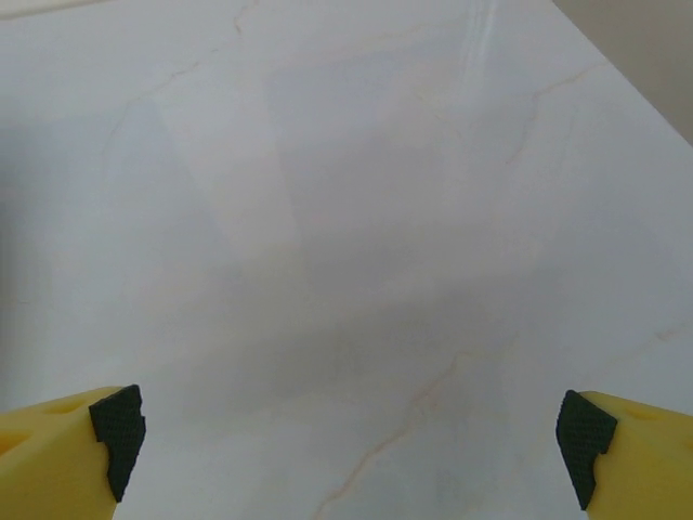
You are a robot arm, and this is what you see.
(1) How far does pixel x=120, y=281 lie from the point of view of this shot (mm)? Roughly is fine. Don't use digits.
Solution: Two hundred sixteen millimetres
(2) pixel x=499, y=200 or pixel x=36, y=460 nearer to camera
Solution: Pixel x=36, y=460
(3) Give me the range from the camera to pixel x=485, y=371. Measure in mm. Roughly is fine. Don't use digits.
Solution: One hundred eighty-five millimetres
(4) Give the depth of pixel x=102, y=415 relative to the camera. Measure in mm. Roughly is fine. Don't use digits.
Solution: Eighty-one millimetres
(5) Can you tell if pixel x=277, y=103 is closer to the camera than pixel x=458, y=462? Yes or no?
Solution: No
